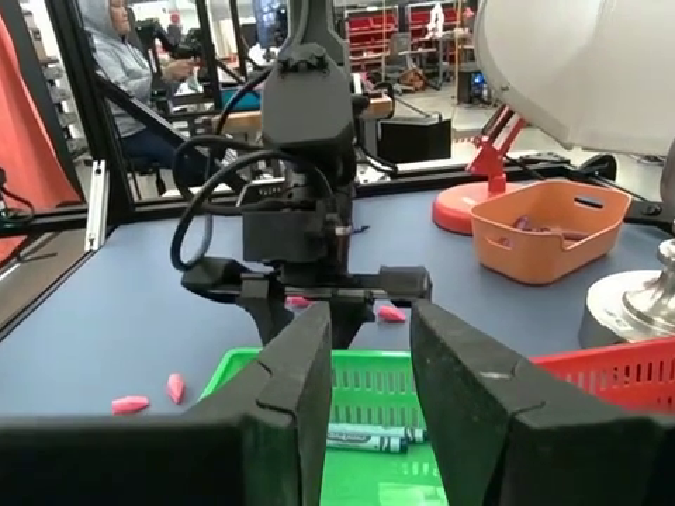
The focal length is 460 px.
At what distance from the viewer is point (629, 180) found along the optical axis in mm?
711

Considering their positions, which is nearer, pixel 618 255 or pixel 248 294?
pixel 248 294

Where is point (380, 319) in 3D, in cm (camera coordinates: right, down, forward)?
(3.8, 6.0, 41.5)

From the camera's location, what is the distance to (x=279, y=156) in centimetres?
28.6

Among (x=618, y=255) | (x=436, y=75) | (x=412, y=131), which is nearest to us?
(x=618, y=255)

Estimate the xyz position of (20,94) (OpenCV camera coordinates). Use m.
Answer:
(-2.332, -1.163, 3.261)

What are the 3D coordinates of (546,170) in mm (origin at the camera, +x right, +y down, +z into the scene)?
(332, -131, 734)

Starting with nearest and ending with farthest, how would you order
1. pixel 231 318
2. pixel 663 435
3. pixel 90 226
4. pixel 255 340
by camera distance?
pixel 663 435
pixel 255 340
pixel 231 318
pixel 90 226

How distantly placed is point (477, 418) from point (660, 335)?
1.004 ft

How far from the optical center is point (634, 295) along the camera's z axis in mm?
338

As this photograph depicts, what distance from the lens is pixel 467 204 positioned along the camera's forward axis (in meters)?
0.592

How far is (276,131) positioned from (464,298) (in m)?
0.250

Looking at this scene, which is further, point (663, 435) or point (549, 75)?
point (549, 75)

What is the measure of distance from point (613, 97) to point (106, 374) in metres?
0.455

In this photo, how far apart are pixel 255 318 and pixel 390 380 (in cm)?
11.4

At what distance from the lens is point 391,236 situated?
1.928 ft

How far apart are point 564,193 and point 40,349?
0.577 m

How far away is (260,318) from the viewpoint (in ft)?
1.096

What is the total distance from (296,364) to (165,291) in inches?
18.71

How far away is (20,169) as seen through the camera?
124.56 inches

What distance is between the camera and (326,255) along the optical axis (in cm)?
31.0

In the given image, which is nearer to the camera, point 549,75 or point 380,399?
point 380,399

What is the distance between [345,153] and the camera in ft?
1.012
